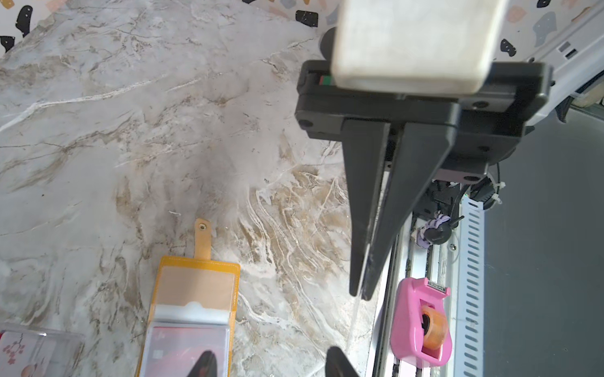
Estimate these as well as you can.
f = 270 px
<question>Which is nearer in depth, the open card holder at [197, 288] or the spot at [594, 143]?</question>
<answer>The open card holder at [197, 288].</answer>
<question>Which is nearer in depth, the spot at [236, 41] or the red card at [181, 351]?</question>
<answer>The red card at [181, 351].</answer>
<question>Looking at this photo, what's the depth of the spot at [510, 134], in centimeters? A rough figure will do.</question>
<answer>14 cm.</answer>
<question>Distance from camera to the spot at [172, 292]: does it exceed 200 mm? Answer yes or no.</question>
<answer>Yes.</answer>
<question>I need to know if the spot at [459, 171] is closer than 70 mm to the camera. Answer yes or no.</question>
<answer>No.</answer>
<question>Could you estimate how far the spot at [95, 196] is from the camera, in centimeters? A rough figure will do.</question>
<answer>36 cm.</answer>
